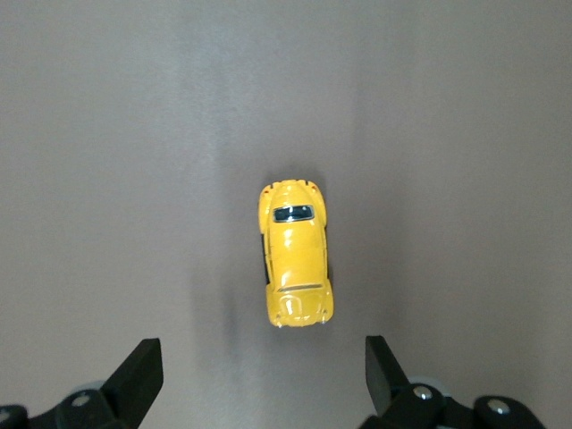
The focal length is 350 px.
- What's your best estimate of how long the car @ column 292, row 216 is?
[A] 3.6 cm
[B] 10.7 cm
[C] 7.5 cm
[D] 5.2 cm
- B
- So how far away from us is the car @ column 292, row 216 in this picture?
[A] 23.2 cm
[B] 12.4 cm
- A
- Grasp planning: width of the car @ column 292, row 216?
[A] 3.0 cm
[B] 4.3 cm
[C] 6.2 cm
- B
